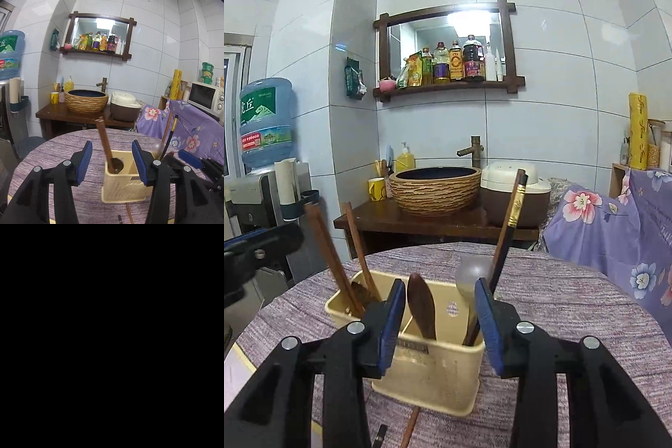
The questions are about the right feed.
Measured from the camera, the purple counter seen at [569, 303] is 0.36 m away.
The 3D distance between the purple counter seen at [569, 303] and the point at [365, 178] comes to 1.06 m.
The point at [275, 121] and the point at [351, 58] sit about 0.48 m from each other.
